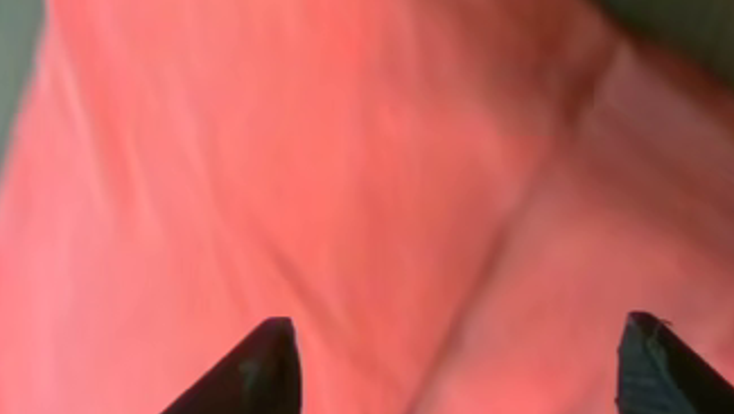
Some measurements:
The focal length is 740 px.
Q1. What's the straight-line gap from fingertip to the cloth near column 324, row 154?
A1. 0.137 m

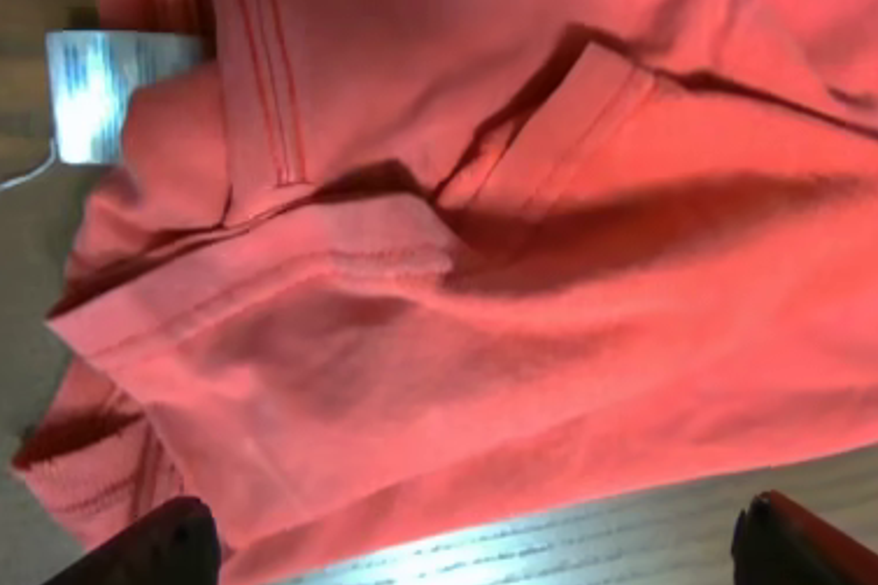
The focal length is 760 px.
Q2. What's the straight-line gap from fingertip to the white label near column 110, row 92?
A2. 0.143 m

